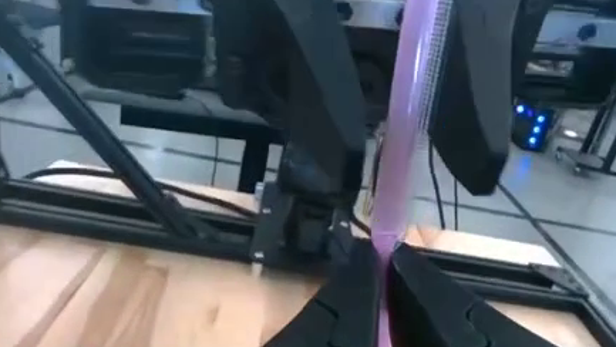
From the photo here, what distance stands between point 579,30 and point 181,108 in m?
0.767

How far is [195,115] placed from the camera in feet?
2.807

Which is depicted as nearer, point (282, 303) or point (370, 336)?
point (370, 336)

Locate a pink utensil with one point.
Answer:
(427,66)

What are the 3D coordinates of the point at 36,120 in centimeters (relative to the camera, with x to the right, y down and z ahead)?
(-176.9, -34.6, 312.3)

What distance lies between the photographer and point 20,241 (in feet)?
1.665

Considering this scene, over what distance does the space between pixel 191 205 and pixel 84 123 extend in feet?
0.606

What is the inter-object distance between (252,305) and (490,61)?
0.422 metres

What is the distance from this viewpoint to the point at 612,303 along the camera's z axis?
242.6 centimetres

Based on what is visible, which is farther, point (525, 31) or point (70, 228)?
point (70, 228)

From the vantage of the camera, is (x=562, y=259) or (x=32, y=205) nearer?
(x=32, y=205)

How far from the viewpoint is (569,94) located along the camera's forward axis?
0.530 feet

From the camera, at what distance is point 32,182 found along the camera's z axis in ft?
1.896

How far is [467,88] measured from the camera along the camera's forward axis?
0.097m

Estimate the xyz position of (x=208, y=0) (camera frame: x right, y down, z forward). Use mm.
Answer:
(-30, -53, 145)

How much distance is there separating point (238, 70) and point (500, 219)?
133.32 inches

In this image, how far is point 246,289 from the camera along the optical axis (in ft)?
1.646

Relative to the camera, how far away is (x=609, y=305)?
2403 millimetres
